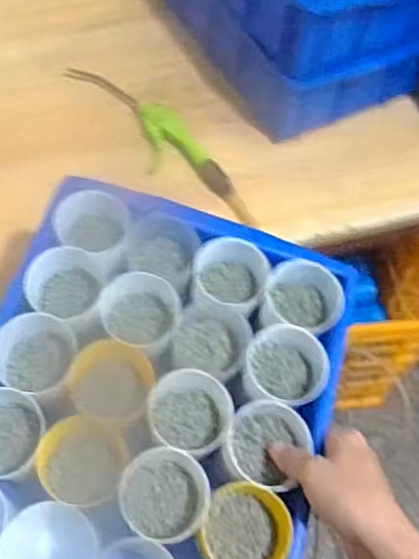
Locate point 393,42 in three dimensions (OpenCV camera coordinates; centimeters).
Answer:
(22.2, -28.7, 78.0)

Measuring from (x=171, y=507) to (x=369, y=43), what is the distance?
0.572 m

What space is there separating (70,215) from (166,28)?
1.689 feet

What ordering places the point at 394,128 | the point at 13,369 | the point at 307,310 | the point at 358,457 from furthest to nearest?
the point at 394,128
the point at 307,310
the point at 13,369
the point at 358,457

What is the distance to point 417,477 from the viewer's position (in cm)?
136.8

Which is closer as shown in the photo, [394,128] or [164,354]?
[164,354]

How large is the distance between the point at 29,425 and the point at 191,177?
1.272 feet

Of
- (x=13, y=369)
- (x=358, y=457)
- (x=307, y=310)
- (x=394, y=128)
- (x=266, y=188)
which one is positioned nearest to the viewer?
(x=358, y=457)

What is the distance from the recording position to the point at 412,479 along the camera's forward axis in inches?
54.01

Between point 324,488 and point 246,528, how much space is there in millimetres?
82

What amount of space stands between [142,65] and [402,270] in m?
0.711

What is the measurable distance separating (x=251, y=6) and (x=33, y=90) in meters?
0.350

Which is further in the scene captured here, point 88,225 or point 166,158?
point 166,158

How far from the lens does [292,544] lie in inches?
18.01

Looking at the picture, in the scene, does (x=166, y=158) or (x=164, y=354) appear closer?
(x=164, y=354)

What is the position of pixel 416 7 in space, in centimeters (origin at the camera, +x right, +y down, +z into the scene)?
(23.6, -31.1, 74.0)

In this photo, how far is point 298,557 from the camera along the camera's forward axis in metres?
0.452

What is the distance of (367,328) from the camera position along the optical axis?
1.219 metres

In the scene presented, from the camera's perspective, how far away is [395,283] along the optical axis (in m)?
1.359

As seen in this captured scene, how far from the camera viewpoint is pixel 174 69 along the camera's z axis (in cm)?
90.8

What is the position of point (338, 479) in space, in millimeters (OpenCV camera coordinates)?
(88, 137, 438)

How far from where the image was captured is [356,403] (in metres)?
1.455

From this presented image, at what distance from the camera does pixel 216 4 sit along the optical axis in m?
0.849
